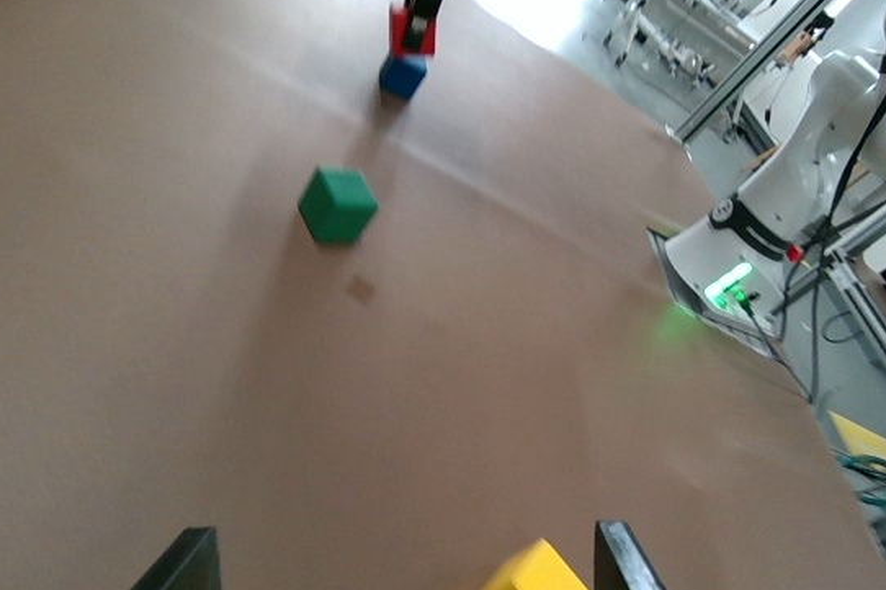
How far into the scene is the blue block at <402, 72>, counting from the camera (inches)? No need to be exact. The camera is 34 inches from the blue block at <402, 72>.
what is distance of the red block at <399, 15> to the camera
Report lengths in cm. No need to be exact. About 80 centimetres.
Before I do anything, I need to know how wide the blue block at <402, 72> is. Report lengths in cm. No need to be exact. Around 5 centimetres, I'd say.
